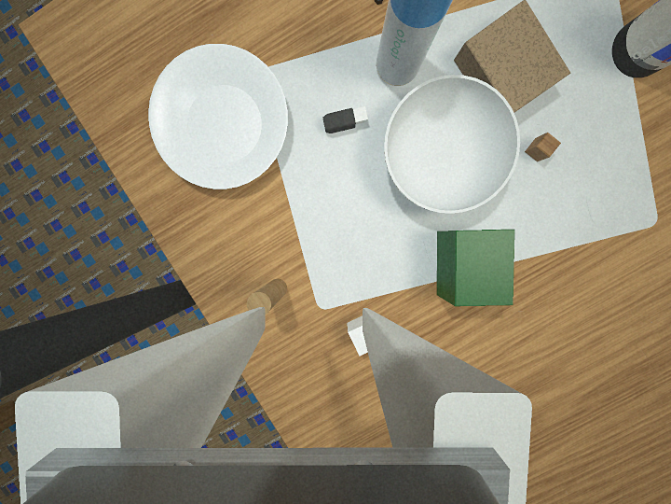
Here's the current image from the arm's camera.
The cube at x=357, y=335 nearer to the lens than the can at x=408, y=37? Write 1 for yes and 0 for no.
0
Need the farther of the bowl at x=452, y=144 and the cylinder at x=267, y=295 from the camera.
The bowl.
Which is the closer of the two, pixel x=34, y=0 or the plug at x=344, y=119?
The plug at x=344, y=119.
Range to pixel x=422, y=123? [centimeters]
Approx. 30.2 cm.
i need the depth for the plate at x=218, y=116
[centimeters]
Approx. 30.8 cm.
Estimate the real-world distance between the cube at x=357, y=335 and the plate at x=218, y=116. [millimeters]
Approx. 317 mm.
